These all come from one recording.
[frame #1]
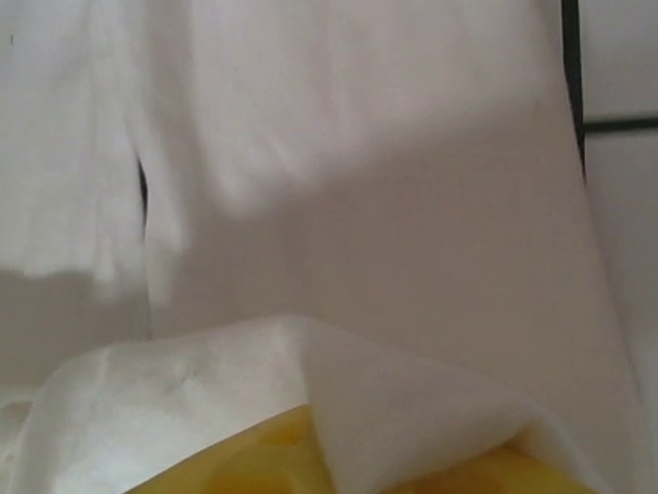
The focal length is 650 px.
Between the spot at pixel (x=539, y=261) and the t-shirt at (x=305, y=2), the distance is 3.7 in.
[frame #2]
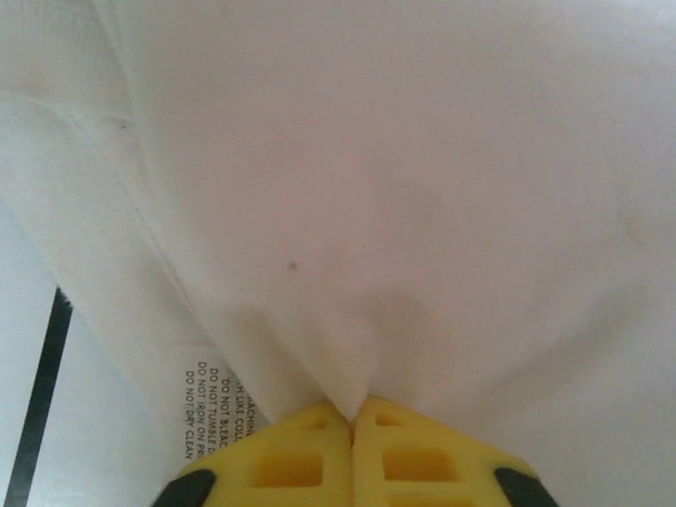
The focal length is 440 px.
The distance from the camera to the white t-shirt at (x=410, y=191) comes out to 4.0 in.
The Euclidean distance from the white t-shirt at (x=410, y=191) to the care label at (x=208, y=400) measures 2.5 in.
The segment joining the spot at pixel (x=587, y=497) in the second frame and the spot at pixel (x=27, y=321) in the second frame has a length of 5.3 in.
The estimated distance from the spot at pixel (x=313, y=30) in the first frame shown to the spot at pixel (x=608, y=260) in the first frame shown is 3.8 in.
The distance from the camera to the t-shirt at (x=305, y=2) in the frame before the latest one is 6.9 in.
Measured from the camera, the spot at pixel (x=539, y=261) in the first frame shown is 6.0 in away.
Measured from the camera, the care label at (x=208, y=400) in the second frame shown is 3.6 in away.
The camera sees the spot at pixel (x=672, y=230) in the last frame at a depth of 4.4 in.
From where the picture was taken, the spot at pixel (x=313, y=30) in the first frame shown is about 6.9 in away.
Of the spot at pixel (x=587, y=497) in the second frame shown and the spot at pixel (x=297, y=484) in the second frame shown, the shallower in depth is the spot at pixel (x=297, y=484) in the second frame shown.
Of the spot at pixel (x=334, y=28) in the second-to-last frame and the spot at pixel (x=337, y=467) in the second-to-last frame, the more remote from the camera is the spot at pixel (x=334, y=28) in the second-to-last frame.
